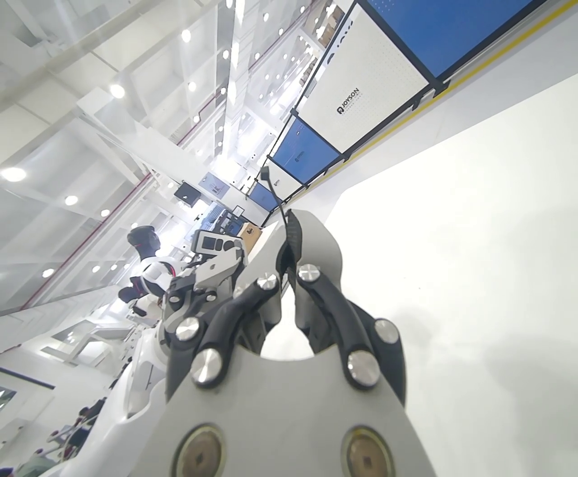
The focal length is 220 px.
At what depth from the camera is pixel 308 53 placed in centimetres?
580.1

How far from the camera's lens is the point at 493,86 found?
1367 millimetres

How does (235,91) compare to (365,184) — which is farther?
(235,91)

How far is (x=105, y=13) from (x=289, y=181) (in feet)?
14.473

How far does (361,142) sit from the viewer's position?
279.2 centimetres

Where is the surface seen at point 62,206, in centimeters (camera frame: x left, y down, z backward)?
(539.5, -47.6, -468.6)

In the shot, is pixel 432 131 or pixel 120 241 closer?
pixel 432 131

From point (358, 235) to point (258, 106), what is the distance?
652.6 centimetres

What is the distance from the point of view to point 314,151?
10.832 feet

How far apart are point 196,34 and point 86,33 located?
2132 mm

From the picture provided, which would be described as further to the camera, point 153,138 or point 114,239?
point 114,239

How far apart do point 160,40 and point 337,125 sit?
4.352 m

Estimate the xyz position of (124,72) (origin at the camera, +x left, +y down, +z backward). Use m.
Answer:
(3.444, -3.164, -4.116)

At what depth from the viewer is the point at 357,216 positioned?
0.510 m

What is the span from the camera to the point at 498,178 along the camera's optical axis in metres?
0.261

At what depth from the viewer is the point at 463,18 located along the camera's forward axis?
155.5 cm

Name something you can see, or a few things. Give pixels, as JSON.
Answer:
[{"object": "black zip tie", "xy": [273, 189]}]

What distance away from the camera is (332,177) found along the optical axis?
10.151ft
